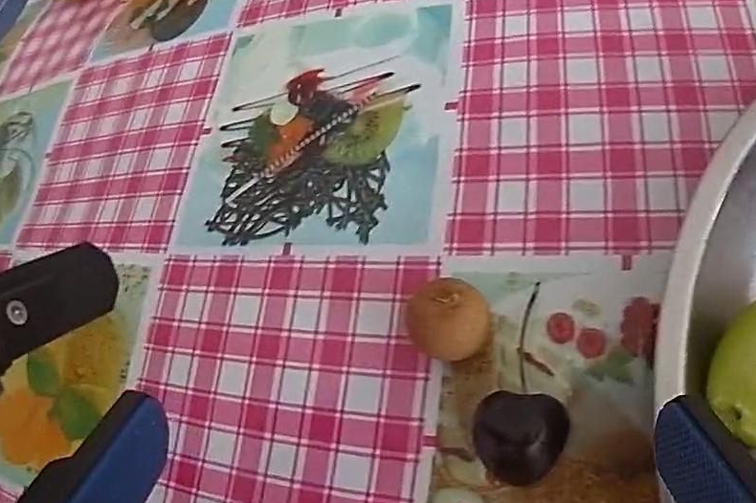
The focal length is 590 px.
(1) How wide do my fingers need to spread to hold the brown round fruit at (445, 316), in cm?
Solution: I'd estimate 2.5 cm.
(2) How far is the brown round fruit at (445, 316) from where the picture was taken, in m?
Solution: About 0.169 m.
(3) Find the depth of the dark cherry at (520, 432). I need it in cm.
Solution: 15.2 cm or so.
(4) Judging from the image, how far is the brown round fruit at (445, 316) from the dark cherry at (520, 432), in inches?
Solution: Looks like 1.6 in.
